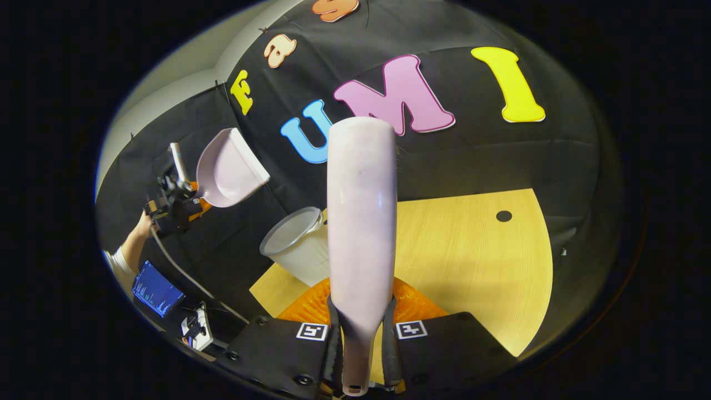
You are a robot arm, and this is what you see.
the broom at (361,222) observed depth - 8.7 centimeters.
the spot at pixel (376,208) observed depth - 8.7 centimeters.
the spot at pixel (362,299) observed depth - 8.8 centimeters.
the spot at pixel (359,296) observed depth - 8.8 centimeters.
the spot at pixel (306,328) observed depth - 6.2 centimeters.
